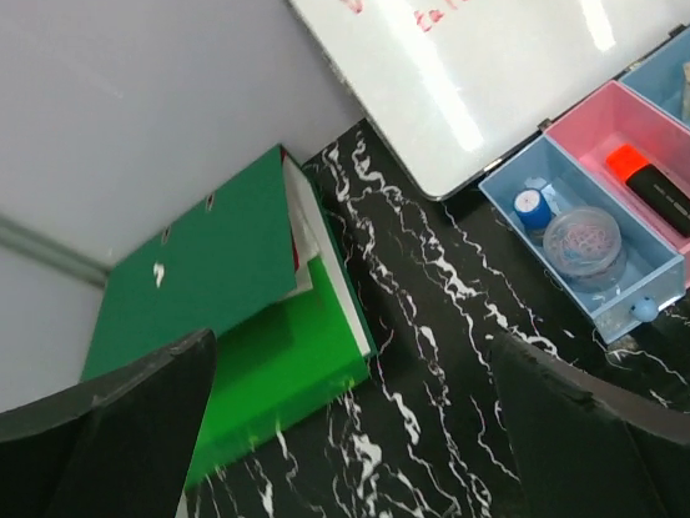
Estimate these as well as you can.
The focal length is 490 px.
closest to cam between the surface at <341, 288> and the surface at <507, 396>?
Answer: surface at <507, 396>
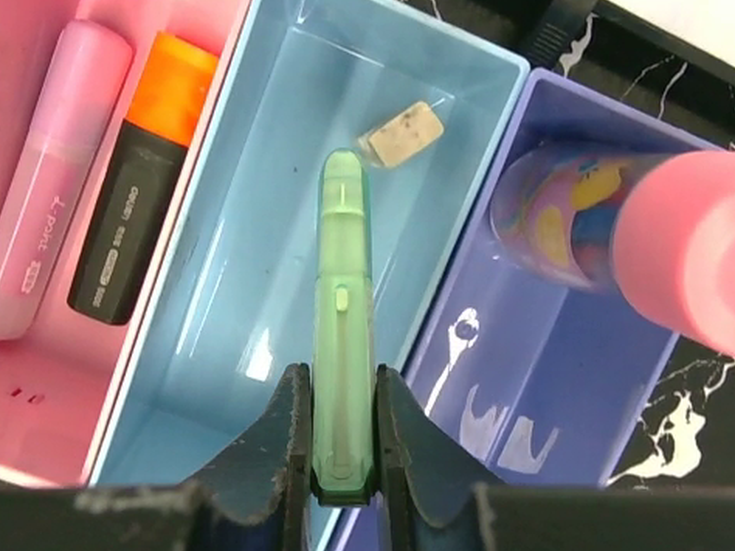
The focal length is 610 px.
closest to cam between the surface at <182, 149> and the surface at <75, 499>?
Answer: surface at <75, 499>
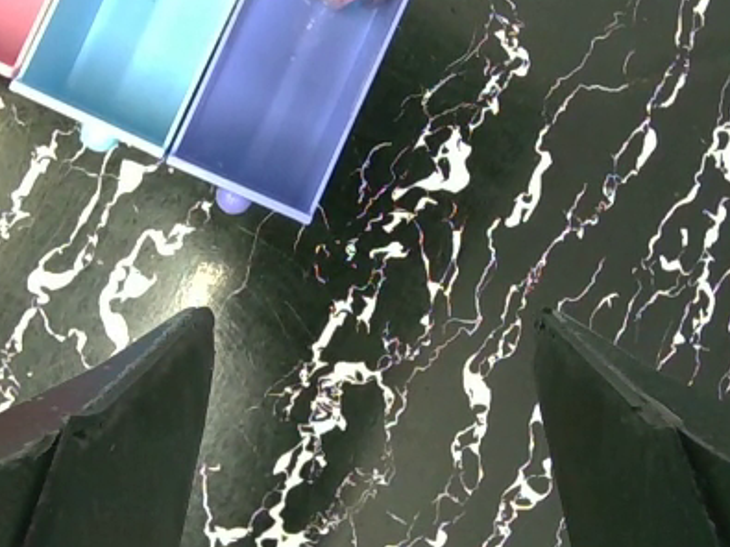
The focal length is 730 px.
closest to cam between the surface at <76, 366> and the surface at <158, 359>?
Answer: surface at <158, 359>
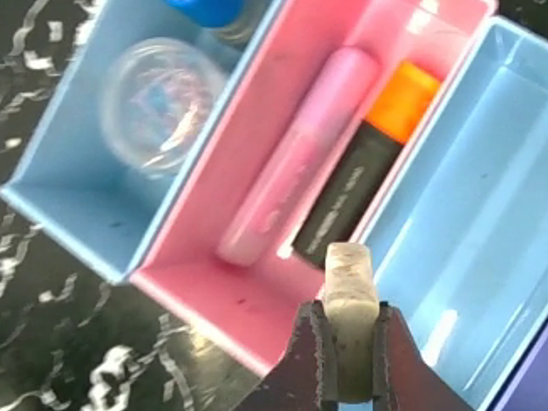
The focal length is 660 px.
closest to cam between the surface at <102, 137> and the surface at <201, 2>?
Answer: surface at <201, 2>
